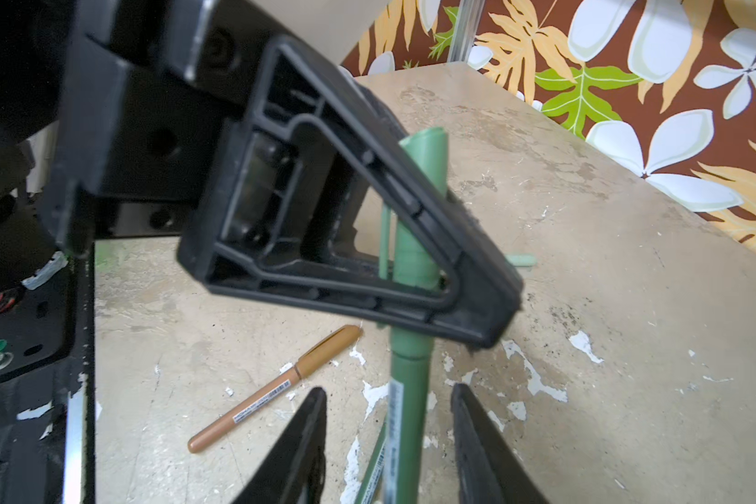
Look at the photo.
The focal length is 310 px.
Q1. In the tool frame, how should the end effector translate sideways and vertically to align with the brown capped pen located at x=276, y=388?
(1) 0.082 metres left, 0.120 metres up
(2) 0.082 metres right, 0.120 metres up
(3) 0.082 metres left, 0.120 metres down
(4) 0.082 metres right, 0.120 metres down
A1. (3)

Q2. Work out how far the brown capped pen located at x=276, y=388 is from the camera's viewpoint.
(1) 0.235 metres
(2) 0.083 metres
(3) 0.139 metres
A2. (1)

